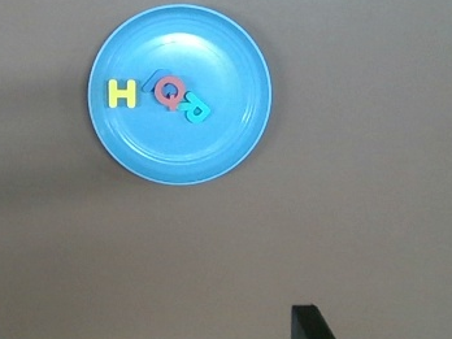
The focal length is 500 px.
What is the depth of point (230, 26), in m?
0.533
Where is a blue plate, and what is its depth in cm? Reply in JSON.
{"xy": [179, 82], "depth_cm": 54.9}
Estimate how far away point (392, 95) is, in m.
0.570
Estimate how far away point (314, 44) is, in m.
0.556
